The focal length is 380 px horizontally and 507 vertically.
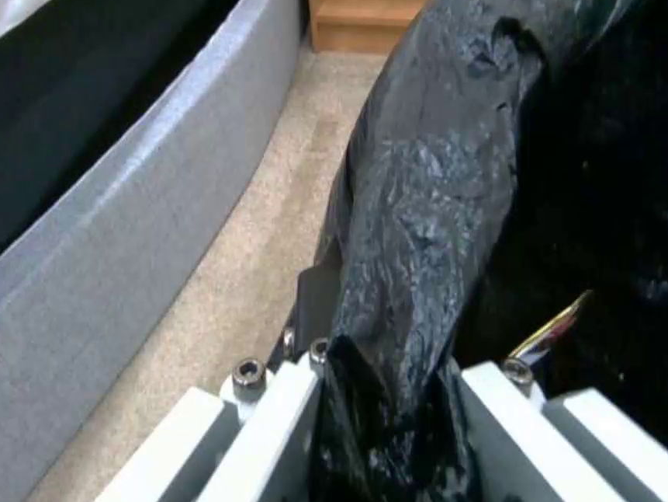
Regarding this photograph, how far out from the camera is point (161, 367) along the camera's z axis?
0.494m

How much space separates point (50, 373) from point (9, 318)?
0.236 ft

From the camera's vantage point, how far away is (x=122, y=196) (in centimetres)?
42.8

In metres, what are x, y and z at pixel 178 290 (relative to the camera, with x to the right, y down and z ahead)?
(-0.232, 0.044, 0.551)

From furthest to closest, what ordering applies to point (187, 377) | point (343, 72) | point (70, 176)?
point (343, 72) > point (187, 377) > point (70, 176)

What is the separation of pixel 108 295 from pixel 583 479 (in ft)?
1.605

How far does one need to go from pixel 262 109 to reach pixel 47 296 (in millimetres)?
418

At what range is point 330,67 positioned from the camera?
86.7 cm

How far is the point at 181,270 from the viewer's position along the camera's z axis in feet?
1.794

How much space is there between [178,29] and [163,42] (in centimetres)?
3.8

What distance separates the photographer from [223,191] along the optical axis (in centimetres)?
60.2

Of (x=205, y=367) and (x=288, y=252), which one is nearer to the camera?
(x=205, y=367)

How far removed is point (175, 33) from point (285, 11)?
28.9cm

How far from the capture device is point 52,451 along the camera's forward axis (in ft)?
1.379

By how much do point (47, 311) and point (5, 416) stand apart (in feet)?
0.286

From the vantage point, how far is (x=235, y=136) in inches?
23.98

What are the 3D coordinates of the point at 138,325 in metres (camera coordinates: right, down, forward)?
(-0.263, 0.075, 0.492)

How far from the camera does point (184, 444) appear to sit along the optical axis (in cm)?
7.0

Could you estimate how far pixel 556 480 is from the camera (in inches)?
2.45

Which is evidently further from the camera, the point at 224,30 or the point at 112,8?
the point at 224,30

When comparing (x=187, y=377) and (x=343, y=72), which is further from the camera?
(x=343, y=72)

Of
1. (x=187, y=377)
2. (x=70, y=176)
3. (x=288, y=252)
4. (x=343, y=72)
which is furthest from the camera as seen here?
(x=343, y=72)

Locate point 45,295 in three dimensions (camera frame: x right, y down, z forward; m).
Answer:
(-0.298, 0.034, 0.372)
